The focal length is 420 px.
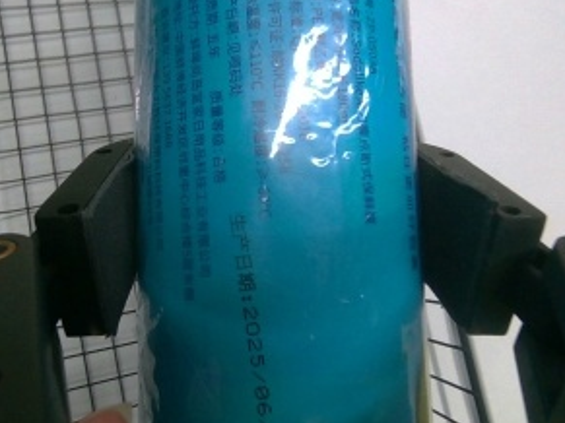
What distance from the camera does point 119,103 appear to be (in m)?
0.188

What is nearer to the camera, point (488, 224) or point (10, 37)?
point (488, 224)

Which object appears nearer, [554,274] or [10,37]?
[554,274]

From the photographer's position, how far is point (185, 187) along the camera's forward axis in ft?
0.246

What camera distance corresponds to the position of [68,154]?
178 millimetres

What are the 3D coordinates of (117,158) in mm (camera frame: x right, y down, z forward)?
(-37, -12, 91)

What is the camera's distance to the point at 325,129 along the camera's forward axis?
0.245 feet

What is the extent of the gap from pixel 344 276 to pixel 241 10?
0.162 feet

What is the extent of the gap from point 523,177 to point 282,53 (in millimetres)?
210

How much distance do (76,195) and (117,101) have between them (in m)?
0.126

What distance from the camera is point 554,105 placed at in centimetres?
25.1

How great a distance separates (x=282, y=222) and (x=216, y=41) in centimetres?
3.4

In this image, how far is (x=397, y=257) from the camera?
0.080 m

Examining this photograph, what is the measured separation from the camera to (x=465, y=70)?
0.238 m

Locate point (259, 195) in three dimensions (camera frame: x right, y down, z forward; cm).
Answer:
(-0.4, -0.3, 7.2)

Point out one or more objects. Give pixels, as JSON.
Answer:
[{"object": "blue film-wrapped roll", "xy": [278, 171]}]

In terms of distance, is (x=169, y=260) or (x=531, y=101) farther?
(x=531, y=101)

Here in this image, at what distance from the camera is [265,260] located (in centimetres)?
7.1
